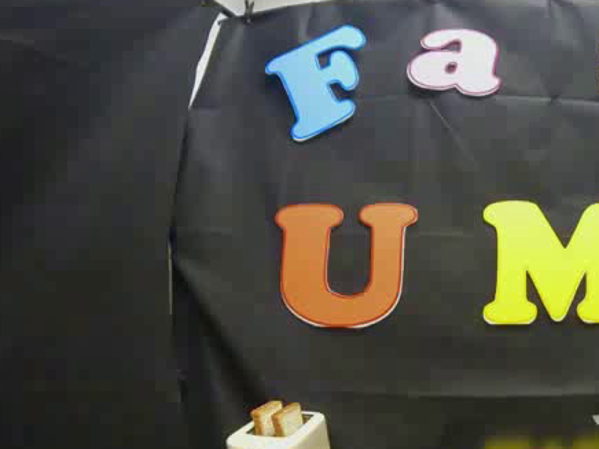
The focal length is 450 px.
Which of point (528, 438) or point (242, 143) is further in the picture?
point (242, 143)

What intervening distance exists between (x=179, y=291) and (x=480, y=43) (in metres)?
0.958

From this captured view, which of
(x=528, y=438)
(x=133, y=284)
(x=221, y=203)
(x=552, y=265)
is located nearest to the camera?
(x=528, y=438)

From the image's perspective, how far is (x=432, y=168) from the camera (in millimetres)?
903

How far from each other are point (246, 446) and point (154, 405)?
37.3 cm

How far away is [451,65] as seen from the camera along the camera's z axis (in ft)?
3.147

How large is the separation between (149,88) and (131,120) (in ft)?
0.328

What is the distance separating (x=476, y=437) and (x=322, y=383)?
414 millimetres

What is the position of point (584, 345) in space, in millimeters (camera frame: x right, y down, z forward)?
(522, 254, 659)

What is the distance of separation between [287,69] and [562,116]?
2.221ft

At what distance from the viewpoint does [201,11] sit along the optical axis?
3.425ft

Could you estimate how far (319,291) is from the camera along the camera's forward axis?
89.7cm

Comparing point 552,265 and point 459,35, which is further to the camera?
point 459,35

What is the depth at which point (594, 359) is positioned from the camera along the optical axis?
0.642 metres

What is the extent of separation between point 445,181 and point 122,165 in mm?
685

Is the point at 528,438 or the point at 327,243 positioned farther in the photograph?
the point at 327,243

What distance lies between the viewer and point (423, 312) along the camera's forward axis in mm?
810

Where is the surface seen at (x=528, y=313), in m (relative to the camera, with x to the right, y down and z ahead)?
(0.430, 0.191, 0.734)

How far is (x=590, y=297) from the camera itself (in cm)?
69.3

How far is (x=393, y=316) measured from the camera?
829mm

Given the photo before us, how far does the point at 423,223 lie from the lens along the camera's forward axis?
876mm

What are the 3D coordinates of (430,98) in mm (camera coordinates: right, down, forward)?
(275, -335, 944)

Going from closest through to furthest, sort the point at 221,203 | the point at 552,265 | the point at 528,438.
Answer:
the point at 528,438, the point at 552,265, the point at 221,203
